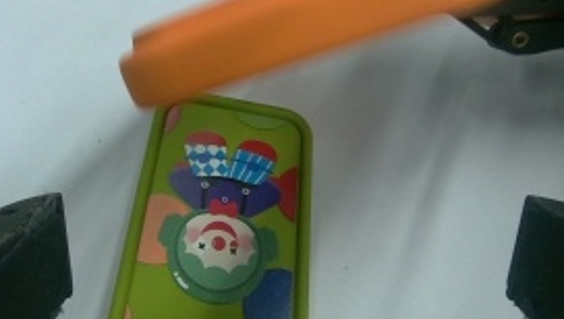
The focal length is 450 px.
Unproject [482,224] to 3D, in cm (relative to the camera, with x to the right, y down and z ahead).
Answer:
(9.9, 3.3, 23.1)

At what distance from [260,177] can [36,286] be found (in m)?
0.133

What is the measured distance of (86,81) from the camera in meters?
0.217

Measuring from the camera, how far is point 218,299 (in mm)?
168

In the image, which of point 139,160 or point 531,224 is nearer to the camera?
point 531,224

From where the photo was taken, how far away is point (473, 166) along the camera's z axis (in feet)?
0.816

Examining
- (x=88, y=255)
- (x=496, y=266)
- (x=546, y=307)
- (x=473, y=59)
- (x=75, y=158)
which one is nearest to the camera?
(x=546, y=307)

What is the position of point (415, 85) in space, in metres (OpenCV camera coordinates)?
(0.077, -0.043, 0.270)

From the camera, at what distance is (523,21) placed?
16.3 cm

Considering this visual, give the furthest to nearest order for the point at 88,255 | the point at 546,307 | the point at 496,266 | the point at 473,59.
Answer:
1. the point at 473,59
2. the point at 496,266
3. the point at 88,255
4. the point at 546,307

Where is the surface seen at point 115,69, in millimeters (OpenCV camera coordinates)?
(-85, -46, 225)

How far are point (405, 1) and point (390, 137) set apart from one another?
0.460ft

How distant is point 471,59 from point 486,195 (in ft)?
0.322

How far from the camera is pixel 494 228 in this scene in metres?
0.232

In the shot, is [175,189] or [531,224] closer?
[531,224]

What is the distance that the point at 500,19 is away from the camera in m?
0.165

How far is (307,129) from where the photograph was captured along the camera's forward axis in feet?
0.721

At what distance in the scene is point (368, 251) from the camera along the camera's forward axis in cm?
20.7

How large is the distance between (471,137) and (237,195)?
0.144 m

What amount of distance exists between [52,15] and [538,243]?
9.57 inches

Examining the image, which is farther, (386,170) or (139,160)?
(386,170)

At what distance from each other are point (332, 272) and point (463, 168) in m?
0.099

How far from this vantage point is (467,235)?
226 mm
